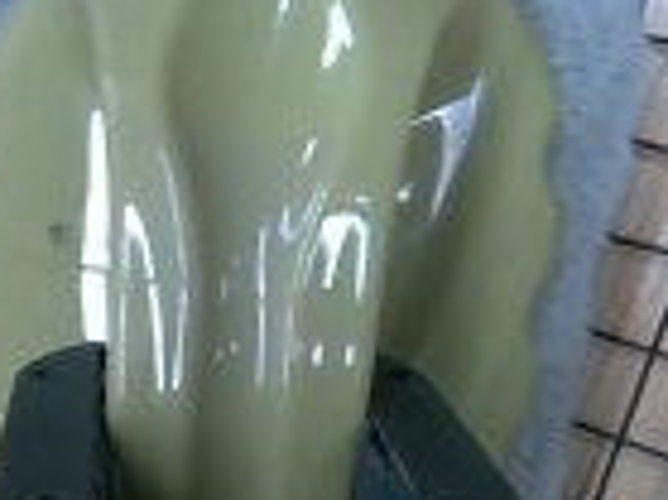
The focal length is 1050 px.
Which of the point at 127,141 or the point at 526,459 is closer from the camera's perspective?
the point at 127,141

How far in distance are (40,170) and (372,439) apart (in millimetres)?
40

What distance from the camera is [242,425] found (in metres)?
0.088

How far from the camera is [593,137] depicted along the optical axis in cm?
11.5

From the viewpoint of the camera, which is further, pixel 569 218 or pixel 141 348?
pixel 569 218

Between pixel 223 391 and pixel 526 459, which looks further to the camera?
pixel 526 459

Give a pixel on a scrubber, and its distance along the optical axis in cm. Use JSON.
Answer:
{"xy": [261, 233], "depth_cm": 8.8}

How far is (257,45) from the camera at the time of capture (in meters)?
0.090

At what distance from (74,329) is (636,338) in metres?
0.086

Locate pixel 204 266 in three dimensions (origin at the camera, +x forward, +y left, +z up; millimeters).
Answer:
(88, 11, -1)

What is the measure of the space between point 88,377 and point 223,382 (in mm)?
13

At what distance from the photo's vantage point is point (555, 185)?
0.377 ft

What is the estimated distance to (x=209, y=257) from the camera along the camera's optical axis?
89mm

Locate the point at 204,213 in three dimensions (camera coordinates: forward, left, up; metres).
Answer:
(0.088, 0.011, 0.003)

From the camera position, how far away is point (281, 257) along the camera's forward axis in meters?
0.088

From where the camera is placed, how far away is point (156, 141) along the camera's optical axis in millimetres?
87

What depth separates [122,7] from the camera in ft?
0.292

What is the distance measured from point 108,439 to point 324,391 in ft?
0.063
